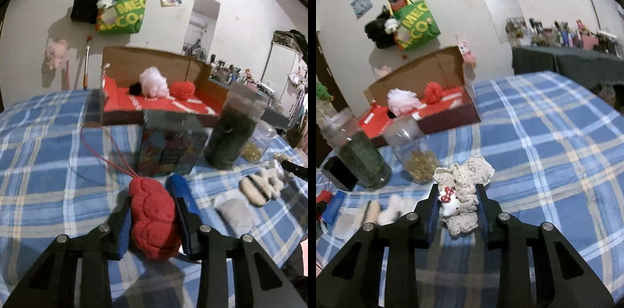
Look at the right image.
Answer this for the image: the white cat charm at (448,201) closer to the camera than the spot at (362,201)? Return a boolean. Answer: true
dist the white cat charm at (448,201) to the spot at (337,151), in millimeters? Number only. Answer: 168
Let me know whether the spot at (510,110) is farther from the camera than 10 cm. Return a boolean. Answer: true
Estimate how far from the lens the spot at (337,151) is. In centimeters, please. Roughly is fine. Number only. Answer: 14
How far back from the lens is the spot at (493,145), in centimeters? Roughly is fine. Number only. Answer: 19
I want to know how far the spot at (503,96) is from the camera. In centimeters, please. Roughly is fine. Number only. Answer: 30
